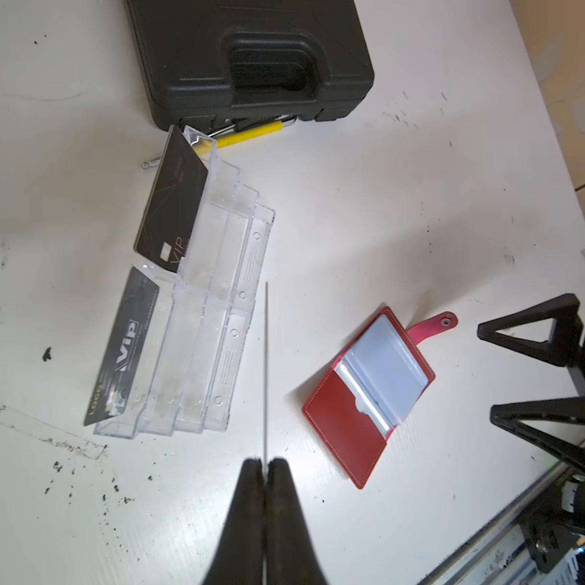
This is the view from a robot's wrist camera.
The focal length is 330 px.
**Question:** Relative to where the red card holder at (346, 429) is, is the black Vip credit card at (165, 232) closer to the lens or farther from it?
**Answer:** closer

**Question:** Horizontal direction for moving the black Vip credit card to the red card holder at (346, 429)? (left/right)
**Answer:** right

**Question:** The black Vip credit card won't move. To reach it, does the red card holder at (346, 429) go up or down in the image?
**Answer:** up

